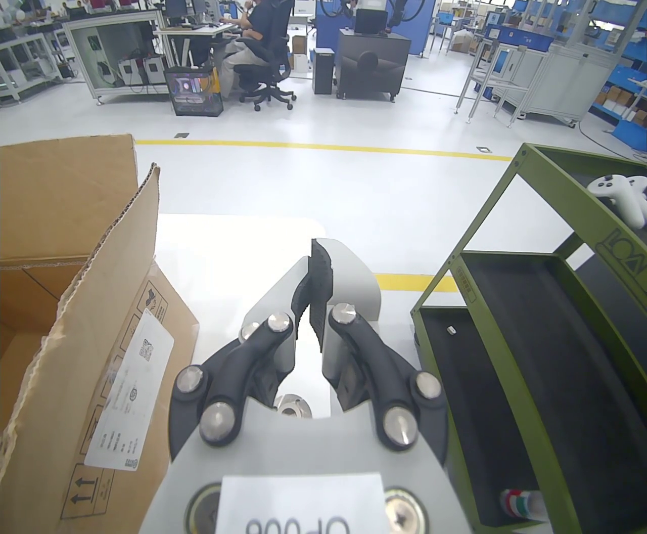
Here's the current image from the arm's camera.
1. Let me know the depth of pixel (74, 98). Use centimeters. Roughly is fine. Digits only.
292
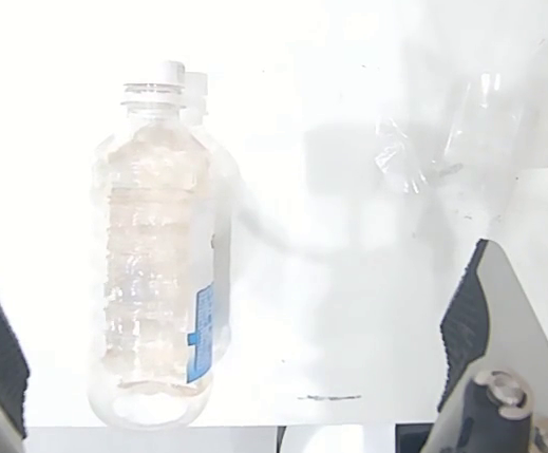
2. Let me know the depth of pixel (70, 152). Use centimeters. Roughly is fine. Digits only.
28
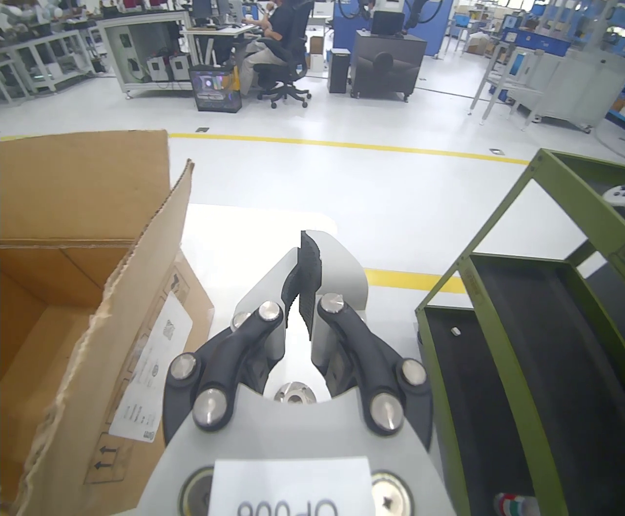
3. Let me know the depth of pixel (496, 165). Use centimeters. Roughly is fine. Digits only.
204
